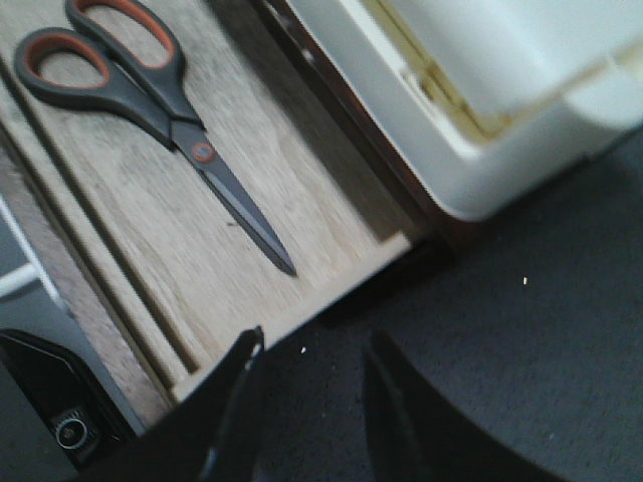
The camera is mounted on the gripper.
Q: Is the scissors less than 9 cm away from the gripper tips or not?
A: No.
